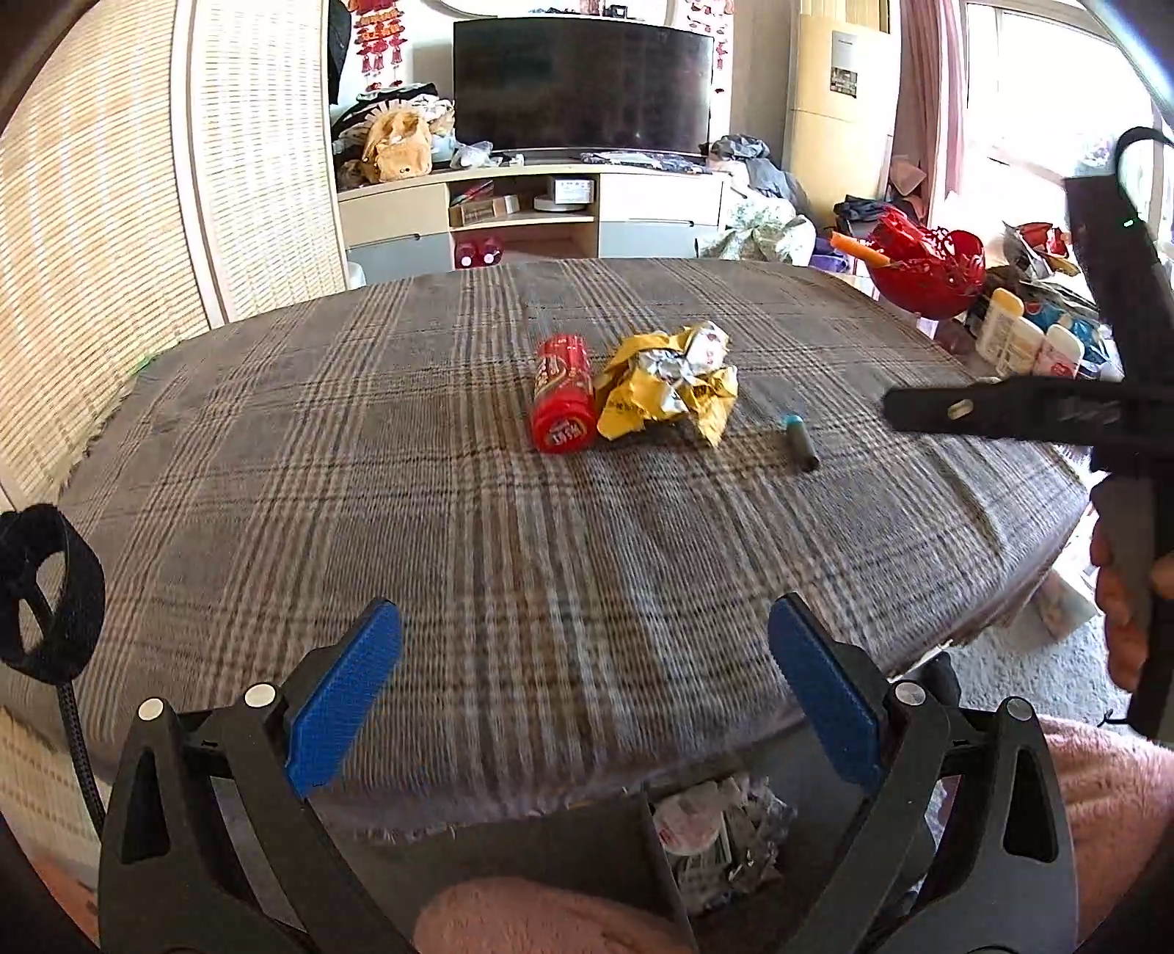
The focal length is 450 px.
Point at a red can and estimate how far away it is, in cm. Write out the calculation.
Position in the image: (562, 402)
Edge pixels: (535, 394), (593, 394)
Size in the image = 593 − 535 = 58 px
Real size ≈ 3.2 cm
Depth = focal length × real size ÷ size in the image = 450 × 3.2 ÷ 58 = 24.8 cm
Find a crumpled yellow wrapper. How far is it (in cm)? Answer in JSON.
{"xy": [668, 386], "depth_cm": 22.6}
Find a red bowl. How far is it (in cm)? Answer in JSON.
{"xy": [929, 272], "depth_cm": 43.3}
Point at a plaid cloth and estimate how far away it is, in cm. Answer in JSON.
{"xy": [441, 514], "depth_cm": 20.7}
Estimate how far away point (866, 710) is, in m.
0.061
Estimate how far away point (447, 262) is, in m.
1.369
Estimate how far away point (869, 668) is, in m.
0.071
